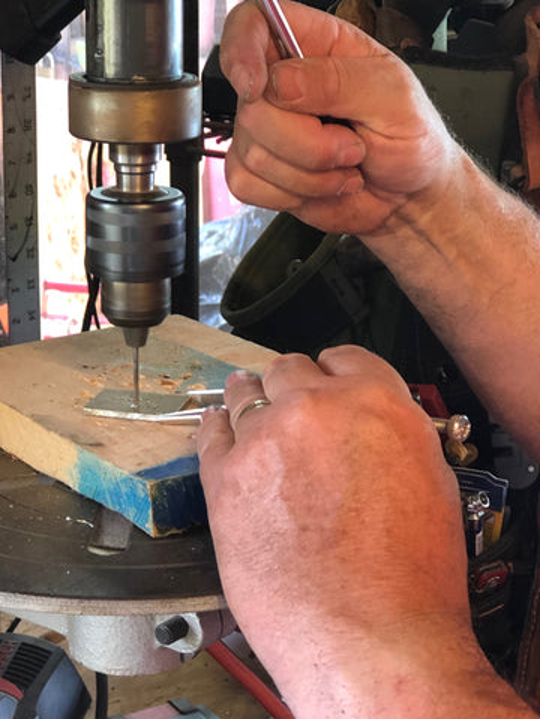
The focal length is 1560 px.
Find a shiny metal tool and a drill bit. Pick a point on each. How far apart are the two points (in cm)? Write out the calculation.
Shiny metal tool: pixel (167, 417), depth ≈ 83.7 cm
Drill bit: pixel (137, 381), depth ≈ 84.8 cm
Offset across the image ≈ 2.6 cm
Depth offset = 84.8 - 83.7 = 1.1 cm
Straight-line distance = √(offset across the image² + depth offset²) = √(2.6² + 1.1²) = 2.8 cm
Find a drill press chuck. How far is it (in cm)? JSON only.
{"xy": [135, 253], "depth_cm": 76.6}
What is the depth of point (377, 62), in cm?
81.3
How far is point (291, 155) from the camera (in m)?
0.793
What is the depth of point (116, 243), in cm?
76.6
